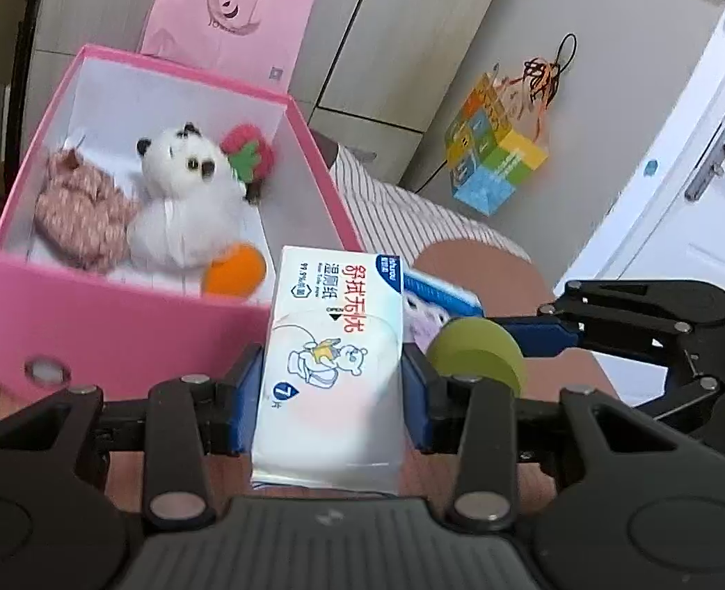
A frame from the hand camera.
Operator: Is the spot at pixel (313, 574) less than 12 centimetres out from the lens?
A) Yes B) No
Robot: A
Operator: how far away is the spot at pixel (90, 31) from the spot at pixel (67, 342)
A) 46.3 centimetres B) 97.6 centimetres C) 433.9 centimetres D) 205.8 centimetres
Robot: B
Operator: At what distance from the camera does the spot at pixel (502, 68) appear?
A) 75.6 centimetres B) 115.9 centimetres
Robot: B
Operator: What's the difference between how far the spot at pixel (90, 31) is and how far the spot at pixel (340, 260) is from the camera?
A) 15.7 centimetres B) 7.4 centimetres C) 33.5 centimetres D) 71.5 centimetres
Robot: D
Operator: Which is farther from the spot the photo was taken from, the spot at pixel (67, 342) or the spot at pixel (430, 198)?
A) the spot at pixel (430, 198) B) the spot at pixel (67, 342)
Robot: A
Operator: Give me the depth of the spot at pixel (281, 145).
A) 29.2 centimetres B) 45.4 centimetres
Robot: B
